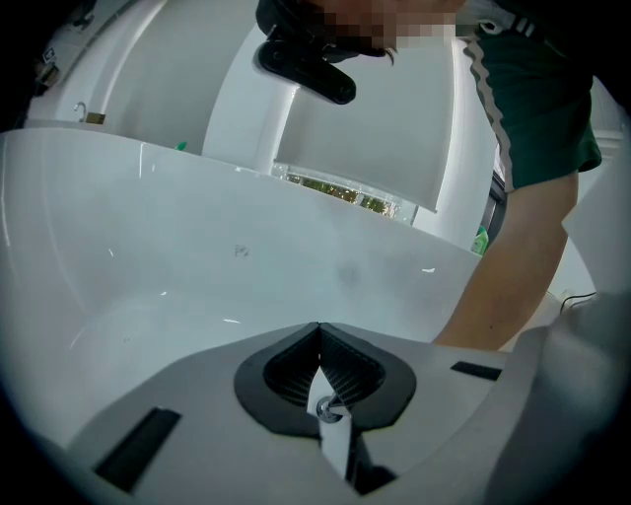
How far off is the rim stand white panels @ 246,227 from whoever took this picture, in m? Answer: Roughly 0.370 m.
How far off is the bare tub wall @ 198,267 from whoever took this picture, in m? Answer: Roughly 0.375 m.
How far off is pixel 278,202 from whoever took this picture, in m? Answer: Roughly 0.354 m.
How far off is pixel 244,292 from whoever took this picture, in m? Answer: Roughly 0.385 m.
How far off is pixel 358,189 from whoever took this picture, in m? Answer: Roughly 0.923 m.
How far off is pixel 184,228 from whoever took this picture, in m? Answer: Roughly 0.358 m.
